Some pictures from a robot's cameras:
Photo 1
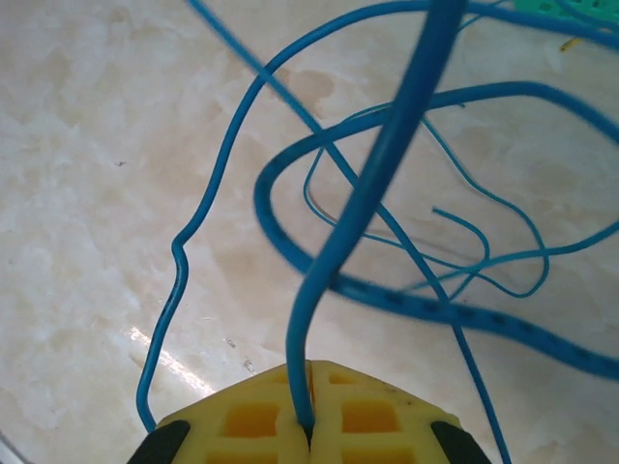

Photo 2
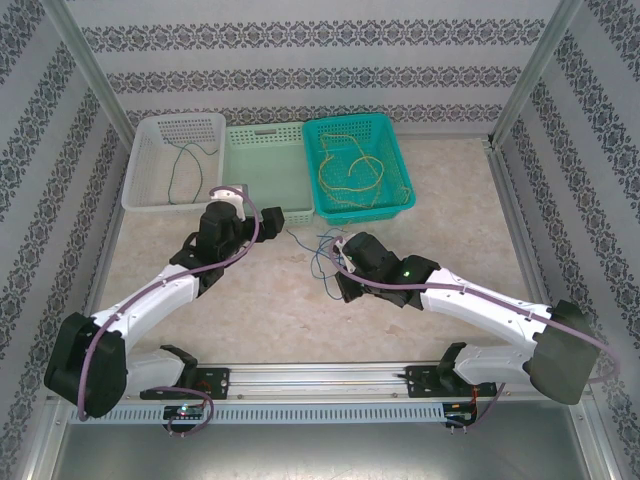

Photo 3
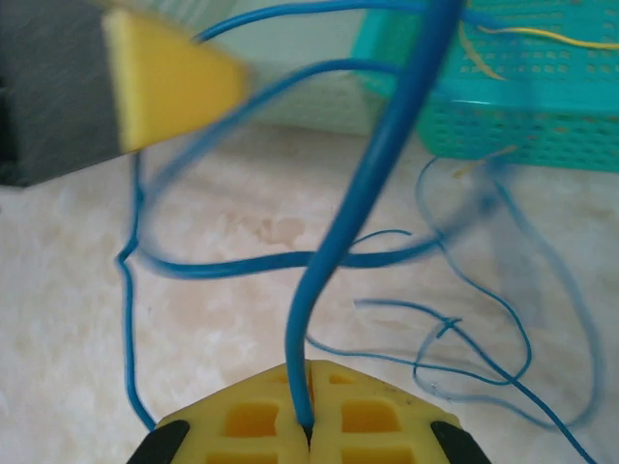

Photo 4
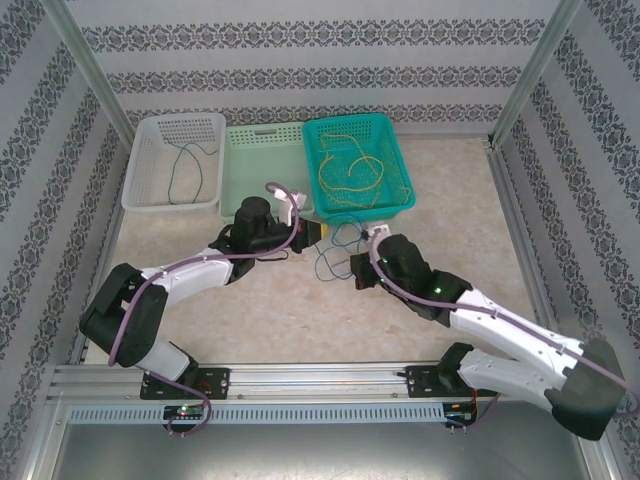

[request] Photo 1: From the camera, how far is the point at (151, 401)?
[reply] I'd say 215mm.
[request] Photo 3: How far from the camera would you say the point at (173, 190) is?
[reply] Its depth is about 363mm.
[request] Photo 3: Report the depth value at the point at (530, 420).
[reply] About 204mm from the camera.
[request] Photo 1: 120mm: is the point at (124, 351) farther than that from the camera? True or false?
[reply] True
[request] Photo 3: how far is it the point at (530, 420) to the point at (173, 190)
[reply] approx 329mm
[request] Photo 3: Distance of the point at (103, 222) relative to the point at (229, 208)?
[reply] About 139mm.
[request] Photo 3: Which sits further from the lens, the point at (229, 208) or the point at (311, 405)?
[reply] Probably the point at (229, 208).
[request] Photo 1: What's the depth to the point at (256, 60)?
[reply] Roughly 242mm.
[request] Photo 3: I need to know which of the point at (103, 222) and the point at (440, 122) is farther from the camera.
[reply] The point at (103, 222), I'd say.
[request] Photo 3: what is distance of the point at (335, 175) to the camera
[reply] Estimated at 315mm.
